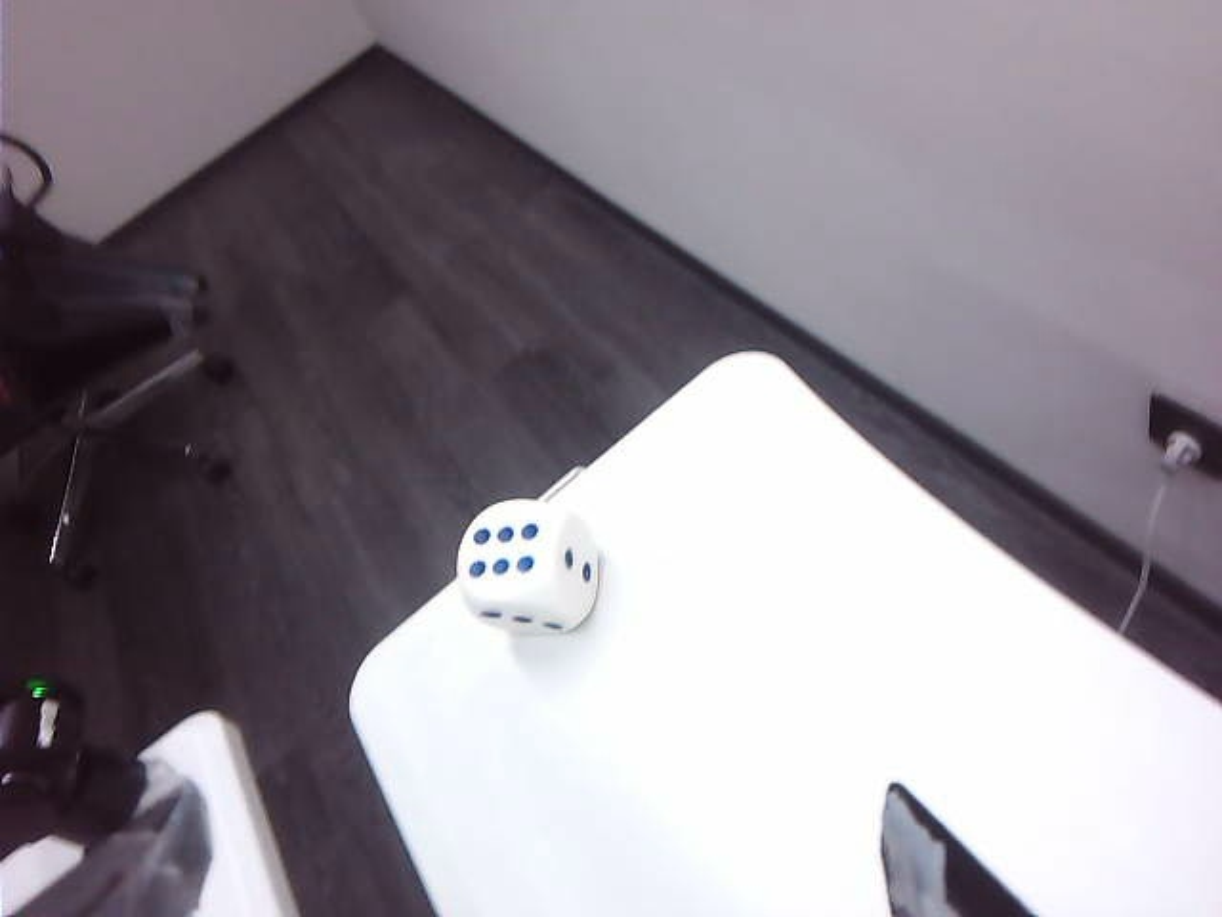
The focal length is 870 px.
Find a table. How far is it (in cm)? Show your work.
Location: (800, 667)
Opposite edges: (392, 634), (1116, 634)
Size in the image = 1116 - 392 = 724 px
Physical size ~ 53.8 cm
Distance = focal length * physical size / size in the image = 870 * 53.8 / 724 = 64.6 cm
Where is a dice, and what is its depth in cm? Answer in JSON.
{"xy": [529, 570], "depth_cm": 62.1}
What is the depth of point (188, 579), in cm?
210.2
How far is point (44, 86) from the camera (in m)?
2.729
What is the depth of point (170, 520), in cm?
225.6
